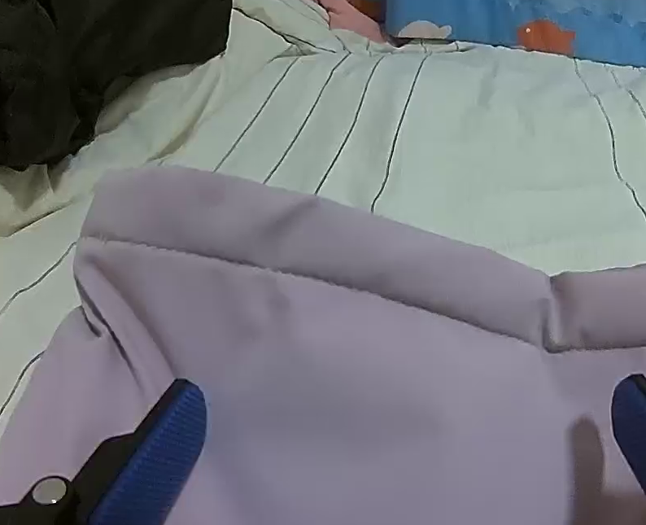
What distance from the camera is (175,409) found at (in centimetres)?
10.4

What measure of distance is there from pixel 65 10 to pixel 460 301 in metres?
0.45

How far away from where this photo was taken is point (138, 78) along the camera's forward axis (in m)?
0.52

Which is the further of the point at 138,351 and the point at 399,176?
the point at 399,176

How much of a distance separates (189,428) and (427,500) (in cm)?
5.7

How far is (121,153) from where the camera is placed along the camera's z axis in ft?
1.57

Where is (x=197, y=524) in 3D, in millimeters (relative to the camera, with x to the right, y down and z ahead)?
(-32, 62, 106)

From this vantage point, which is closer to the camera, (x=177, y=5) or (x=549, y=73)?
(x=177, y=5)

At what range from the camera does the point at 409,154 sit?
18.45 inches

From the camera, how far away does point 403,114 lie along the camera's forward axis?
525 millimetres

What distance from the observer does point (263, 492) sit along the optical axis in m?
0.11

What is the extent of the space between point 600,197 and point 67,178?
49.8 cm

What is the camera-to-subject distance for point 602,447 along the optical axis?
108 mm

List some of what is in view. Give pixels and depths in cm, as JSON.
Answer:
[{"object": "white striped bed", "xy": [489, 156], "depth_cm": 46.4}, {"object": "crumpled black garment", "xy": [33, 34], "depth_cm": 34.6}, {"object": "large lilac padded garment", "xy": [408, 433], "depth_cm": 11.6}]

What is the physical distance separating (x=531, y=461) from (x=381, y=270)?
0.07 meters

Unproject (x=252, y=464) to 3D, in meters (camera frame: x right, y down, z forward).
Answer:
(-0.019, 0.050, 0.117)

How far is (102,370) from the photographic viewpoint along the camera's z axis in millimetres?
138

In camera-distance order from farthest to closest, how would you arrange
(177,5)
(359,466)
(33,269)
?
(177,5), (33,269), (359,466)
